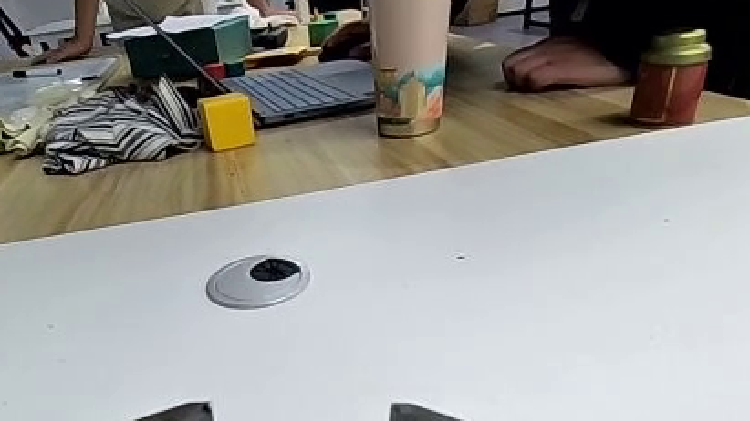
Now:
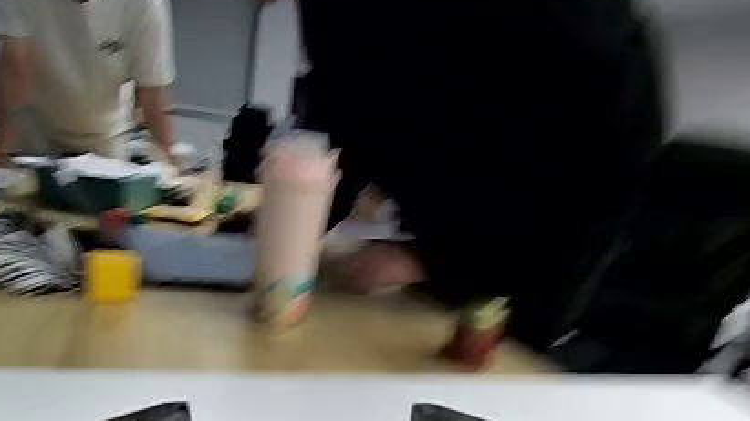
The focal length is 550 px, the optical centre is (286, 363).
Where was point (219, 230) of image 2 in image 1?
[321, 60]
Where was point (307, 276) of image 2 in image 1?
[438, 64]
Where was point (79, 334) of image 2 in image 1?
[214, 180]
